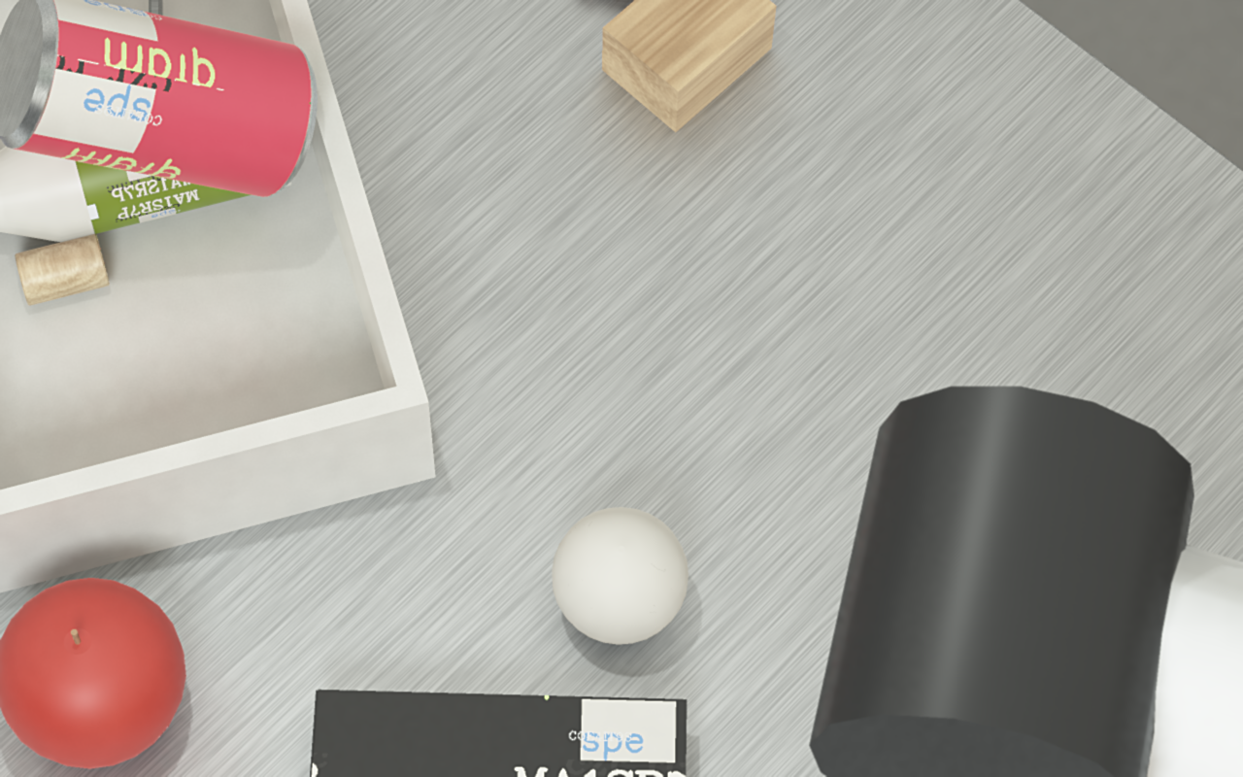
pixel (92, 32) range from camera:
4 feet
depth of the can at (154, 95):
4 feet
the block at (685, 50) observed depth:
5 feet
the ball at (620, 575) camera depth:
4 feet
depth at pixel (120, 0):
5 feet
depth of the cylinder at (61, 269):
4 feet
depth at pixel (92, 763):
4 feet
